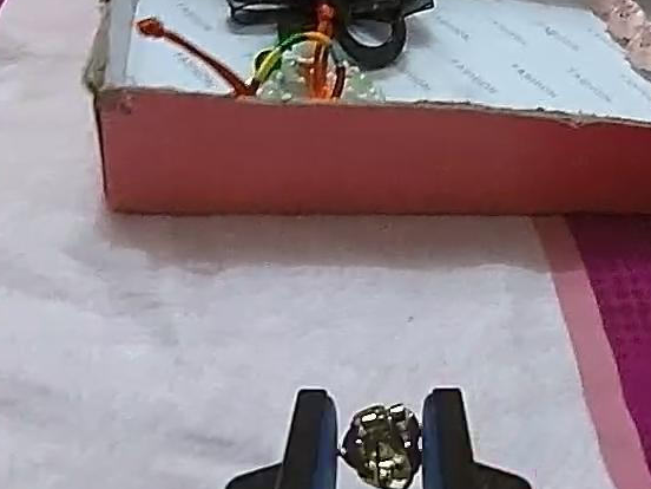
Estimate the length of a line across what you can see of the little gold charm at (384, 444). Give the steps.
Real size ≈ 1.5 cm
Opposite edges: (367, 483), (404, 404)
Apparent size = √((404 − 367)² + (483 − 404)²) = 87 px
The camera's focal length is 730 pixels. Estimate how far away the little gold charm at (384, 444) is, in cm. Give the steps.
Distance = focal length × real size / apparent size = 730 × 1.5 / 87 = 12.6 cm
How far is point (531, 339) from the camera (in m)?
0.200
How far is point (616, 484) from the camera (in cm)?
17.3
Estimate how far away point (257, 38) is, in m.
0.266
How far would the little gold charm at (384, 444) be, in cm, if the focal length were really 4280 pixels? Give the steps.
Distance = focal length × real size / apparent size = 4280 × 1.5 / 87 = 73.8 cm
